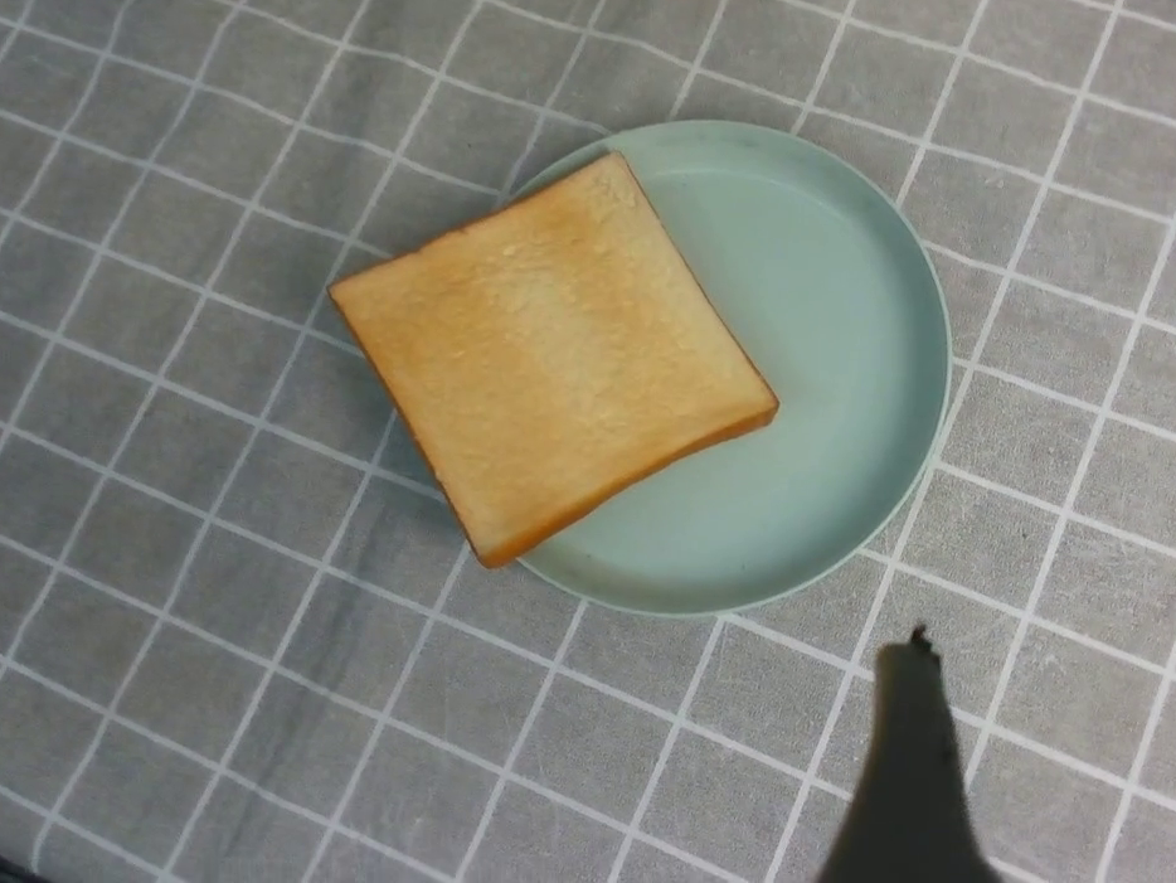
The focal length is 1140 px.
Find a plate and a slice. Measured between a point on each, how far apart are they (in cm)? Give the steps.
Plate: at (738, 525), depth: about 40.8 cm
Slice: at (564, 368), depth: about 39.7 cm
Offset in the image plane: about 8.2 cm
Depth offset = 40.8 - 39.7 = 1.1 cm
Distance = sqrt(offset in the image plane^2 + depth offset^2) = sqrt(8.2^2 + 1.1^2) = 8.3 cm
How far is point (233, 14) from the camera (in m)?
0.493
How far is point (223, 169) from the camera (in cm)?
47.3
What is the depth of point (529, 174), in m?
0.457
